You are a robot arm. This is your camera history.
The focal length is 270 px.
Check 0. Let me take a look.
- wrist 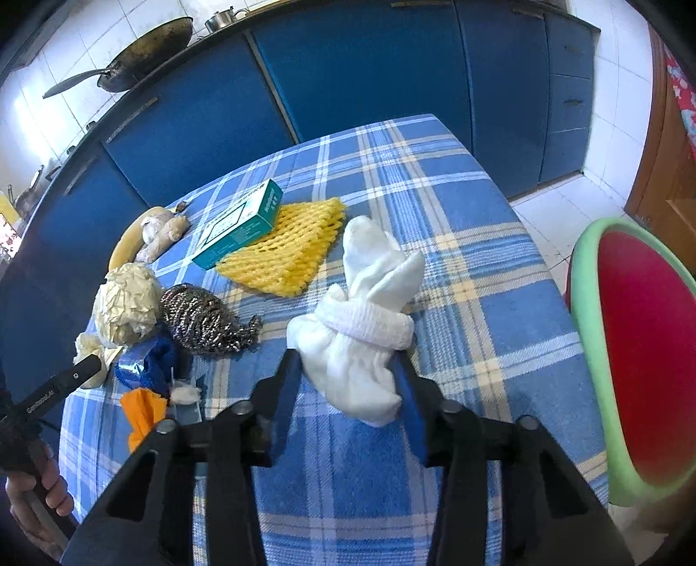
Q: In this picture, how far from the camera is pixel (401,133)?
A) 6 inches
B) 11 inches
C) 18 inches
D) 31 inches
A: B)
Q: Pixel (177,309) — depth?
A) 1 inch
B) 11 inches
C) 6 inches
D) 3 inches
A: C)
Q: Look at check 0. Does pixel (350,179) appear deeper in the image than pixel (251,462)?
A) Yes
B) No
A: A)
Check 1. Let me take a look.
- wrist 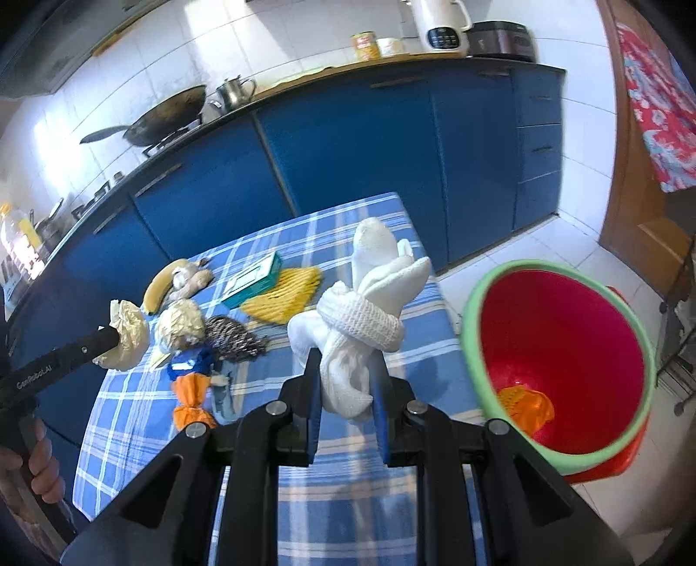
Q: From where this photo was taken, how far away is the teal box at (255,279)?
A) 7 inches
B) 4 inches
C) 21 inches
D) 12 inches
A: D)
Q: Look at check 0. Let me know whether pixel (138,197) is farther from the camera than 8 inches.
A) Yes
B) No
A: A)
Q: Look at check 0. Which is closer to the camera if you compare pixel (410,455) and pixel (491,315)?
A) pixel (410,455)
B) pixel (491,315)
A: A)
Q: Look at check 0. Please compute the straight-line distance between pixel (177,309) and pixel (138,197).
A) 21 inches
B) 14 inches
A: A)
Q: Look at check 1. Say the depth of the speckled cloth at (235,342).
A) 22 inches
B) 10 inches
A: B)
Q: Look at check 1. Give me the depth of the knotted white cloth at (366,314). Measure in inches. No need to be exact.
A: 4 inches.
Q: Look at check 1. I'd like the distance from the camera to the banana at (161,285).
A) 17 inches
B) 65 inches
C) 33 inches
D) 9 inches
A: A)
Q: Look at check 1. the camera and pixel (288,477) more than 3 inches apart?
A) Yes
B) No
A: A)
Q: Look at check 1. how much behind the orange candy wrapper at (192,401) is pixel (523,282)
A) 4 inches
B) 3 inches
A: B)
